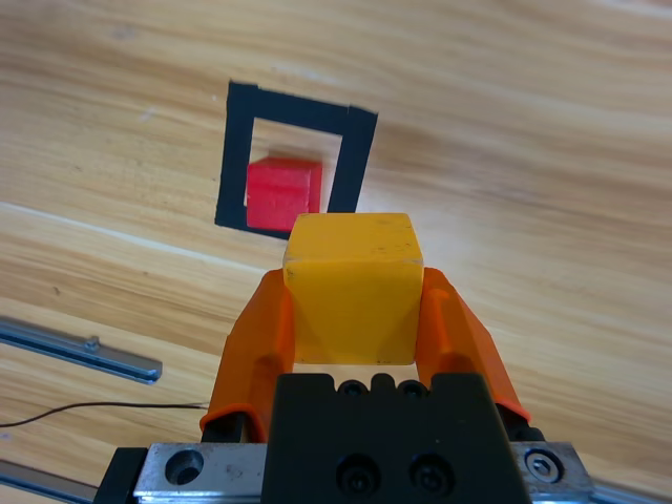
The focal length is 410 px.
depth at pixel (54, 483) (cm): 44
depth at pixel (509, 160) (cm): 27
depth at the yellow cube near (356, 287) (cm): 13
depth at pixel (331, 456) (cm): 7
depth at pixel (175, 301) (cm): 34
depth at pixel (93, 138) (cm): 30
